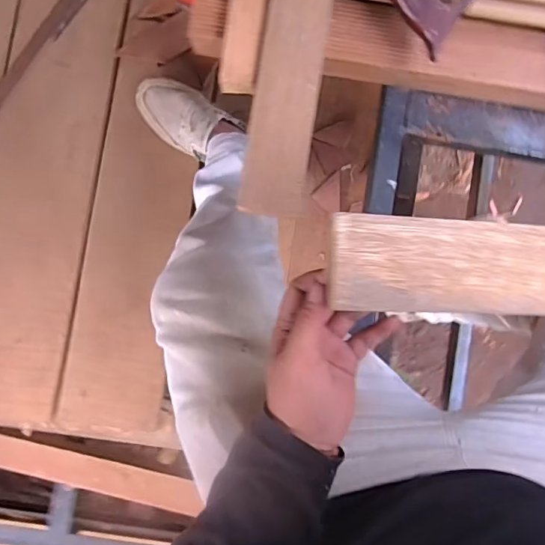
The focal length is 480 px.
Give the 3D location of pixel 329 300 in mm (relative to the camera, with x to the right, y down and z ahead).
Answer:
(44, 20, 348)

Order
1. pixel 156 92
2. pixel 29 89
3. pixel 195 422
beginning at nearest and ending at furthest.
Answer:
pixel 195 422 < pixel 156 92 < pixel 29 89

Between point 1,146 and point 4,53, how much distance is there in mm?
174

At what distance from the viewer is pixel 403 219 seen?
34.8 cm

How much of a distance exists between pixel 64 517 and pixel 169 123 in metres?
0.843

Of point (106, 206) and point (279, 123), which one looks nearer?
point (279, 123)

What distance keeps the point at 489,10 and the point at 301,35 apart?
8.39 inches

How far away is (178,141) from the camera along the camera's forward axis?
35.73 inches

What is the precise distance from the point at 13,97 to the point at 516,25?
0.885 meters

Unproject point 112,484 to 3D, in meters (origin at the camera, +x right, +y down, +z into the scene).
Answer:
(-0.314, 0.429, 1.046)

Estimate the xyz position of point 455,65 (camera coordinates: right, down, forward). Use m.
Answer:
(0.202, -0.227, 0.500)

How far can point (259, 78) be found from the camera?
1.585ft

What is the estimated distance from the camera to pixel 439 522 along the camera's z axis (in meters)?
0.314

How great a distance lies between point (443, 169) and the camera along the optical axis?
5.277 ft

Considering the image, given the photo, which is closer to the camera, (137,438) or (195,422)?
(195,422)

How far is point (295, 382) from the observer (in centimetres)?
34.6

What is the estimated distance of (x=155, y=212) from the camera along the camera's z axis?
37.17 inches

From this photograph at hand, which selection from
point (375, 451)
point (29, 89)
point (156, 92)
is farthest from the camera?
point (29, 89)

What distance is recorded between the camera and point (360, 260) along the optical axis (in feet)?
1.121

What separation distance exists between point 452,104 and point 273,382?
39.7 centimetres

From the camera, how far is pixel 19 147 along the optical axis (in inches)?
37.88

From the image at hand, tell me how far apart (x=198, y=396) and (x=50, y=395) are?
23.30 inches
